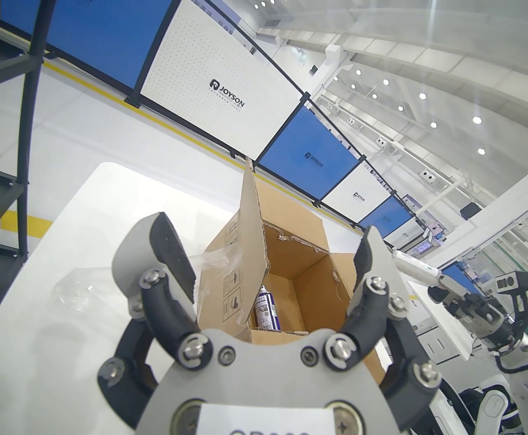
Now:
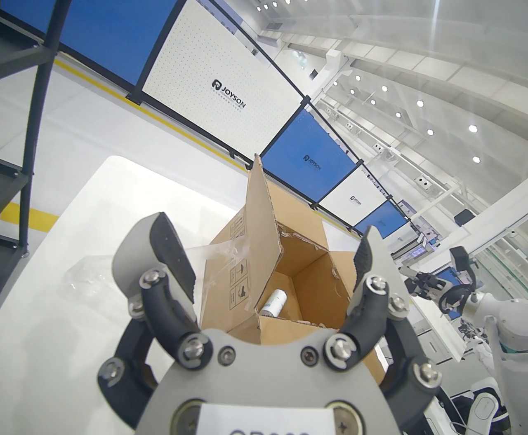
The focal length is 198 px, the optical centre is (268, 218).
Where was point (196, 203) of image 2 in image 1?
[191, 207]
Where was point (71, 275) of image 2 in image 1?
[60, 288]
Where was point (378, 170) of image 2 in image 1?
[381, 165]
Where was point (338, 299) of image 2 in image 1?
[340, 303]
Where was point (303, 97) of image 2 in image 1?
[303, 94]
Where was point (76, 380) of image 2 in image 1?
[66, 396]
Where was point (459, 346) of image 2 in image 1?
[467, 343]
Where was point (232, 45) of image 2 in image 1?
[230, 44]
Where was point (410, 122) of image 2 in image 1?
[413, 115]
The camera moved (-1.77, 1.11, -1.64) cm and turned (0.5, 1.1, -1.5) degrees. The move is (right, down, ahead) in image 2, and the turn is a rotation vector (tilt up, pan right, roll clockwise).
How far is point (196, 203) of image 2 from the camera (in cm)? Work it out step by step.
In image 1: (191, 207)
Lens distortion: small
Without the rotation = (191, 207) rotated by (-0.5, -1.1, 1.5) degrees = (187, 207)
Parallax in x = 187 − 196 = -9 px, too small to triangulate
Depth ≈ 57.3 cm
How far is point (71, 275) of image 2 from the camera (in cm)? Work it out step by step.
In image 1: (60, 288)
Lens distortion: too large to triangulate
Depth ≈ 27.6 cm
